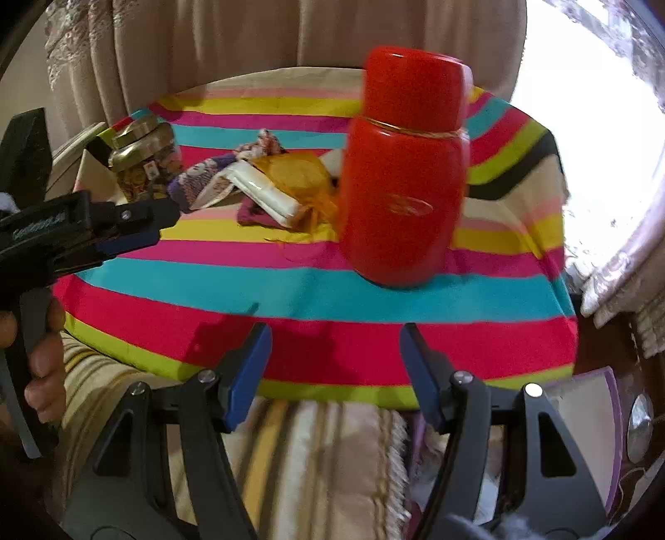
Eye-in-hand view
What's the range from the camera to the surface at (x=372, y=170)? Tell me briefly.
Looks like 7.6 in.
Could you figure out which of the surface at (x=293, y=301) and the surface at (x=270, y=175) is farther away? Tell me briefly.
Farther: the surface at (x=270, y=175)
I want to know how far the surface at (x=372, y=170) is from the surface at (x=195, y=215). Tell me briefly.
12.3 in
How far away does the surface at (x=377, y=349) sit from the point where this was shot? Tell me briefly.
Its depth is about 9.0 in.
